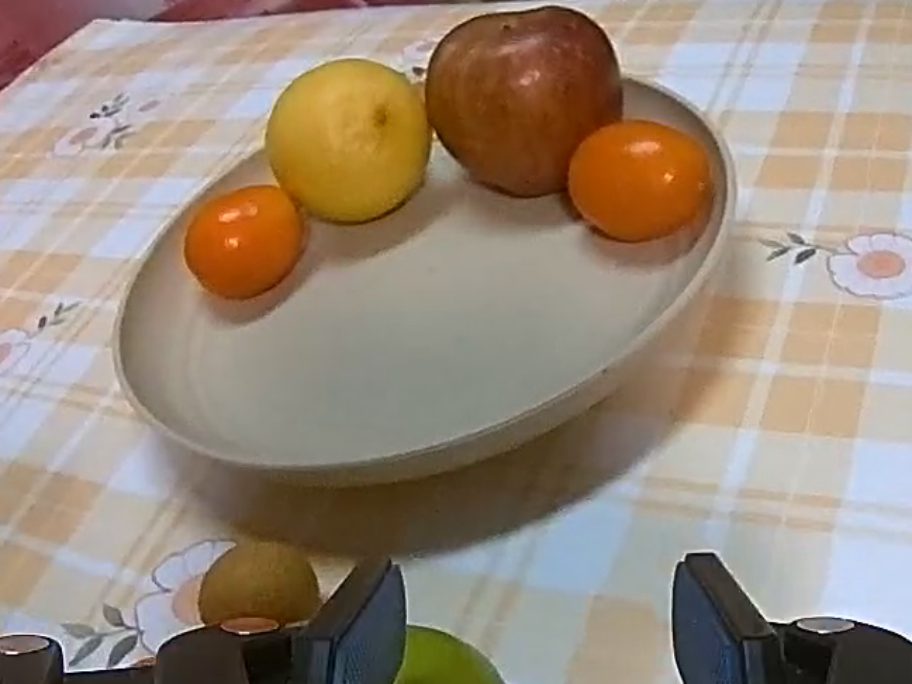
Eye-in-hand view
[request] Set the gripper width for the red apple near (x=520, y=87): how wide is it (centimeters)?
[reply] 6.2 centimeters
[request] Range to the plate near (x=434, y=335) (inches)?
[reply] 12.3 inches
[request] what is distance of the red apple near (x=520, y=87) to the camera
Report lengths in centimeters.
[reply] 32.0 centimeters
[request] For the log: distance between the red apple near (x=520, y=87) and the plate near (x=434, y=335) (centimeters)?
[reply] 8.1 centimeters
